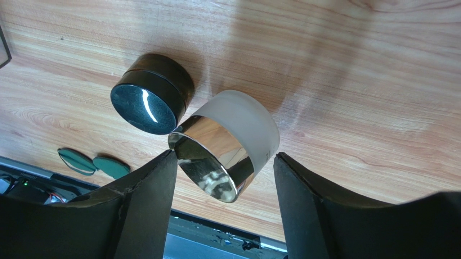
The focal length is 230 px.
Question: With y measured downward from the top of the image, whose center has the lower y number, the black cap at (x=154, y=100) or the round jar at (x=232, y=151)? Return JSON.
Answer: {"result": "the black cap"}

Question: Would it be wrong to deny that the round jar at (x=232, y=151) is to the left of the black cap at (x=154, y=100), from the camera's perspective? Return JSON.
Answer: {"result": "no"}

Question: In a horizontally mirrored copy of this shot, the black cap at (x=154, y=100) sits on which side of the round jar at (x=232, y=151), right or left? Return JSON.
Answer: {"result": "right"}

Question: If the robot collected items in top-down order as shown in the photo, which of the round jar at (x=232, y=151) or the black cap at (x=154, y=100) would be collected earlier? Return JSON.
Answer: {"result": "the black cap"}

